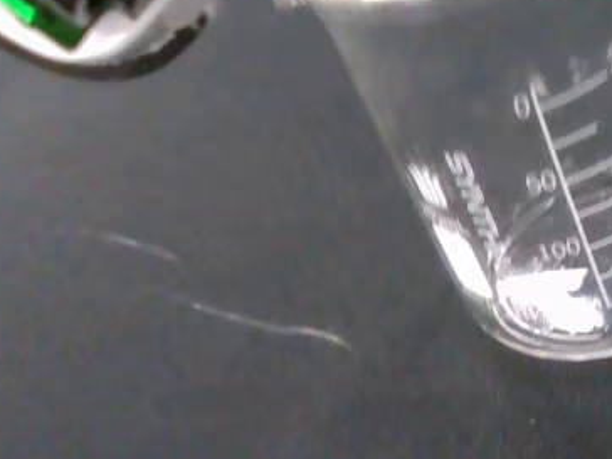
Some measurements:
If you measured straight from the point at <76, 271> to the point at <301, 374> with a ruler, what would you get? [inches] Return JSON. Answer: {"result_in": 4.4}
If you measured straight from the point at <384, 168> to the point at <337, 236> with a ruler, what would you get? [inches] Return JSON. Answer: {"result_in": 1.1}
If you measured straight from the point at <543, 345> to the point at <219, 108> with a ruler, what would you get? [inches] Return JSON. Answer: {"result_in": 7.0}
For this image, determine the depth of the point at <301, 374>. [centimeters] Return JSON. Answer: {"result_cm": 26.3}
